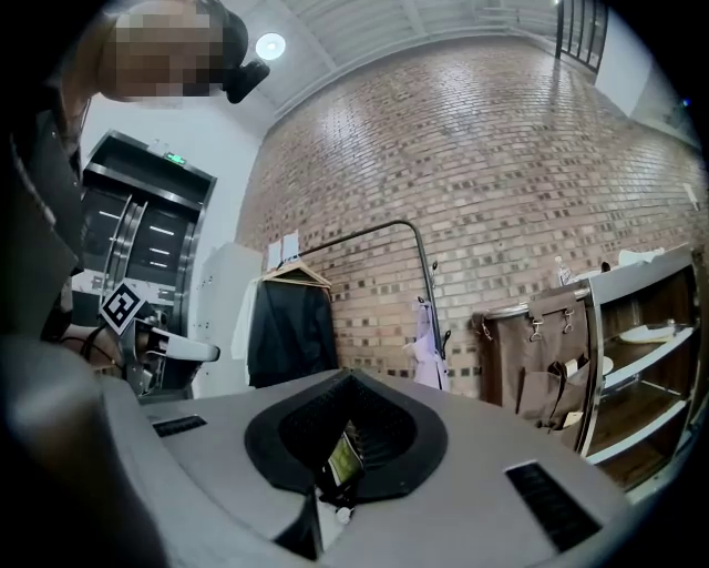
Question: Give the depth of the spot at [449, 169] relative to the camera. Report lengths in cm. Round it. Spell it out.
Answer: Ninety-two centimetres

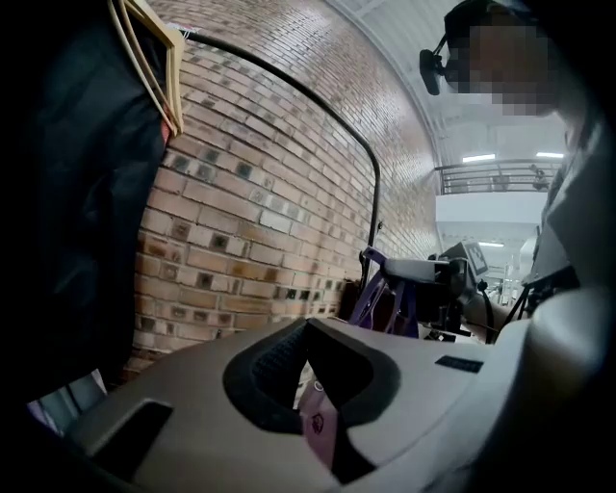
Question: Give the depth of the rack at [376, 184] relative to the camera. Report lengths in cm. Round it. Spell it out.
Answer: Fifty centimetres

